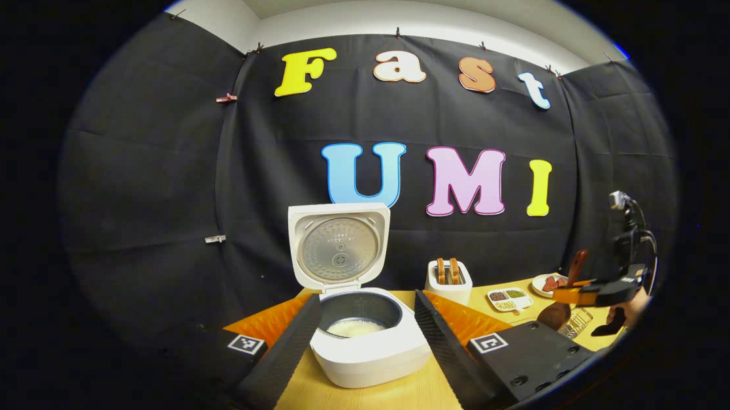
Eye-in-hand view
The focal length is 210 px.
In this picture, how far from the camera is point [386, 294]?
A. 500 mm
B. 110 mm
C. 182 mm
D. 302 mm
A
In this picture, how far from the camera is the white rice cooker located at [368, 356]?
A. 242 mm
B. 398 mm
A
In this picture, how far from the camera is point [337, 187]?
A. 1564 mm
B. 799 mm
B
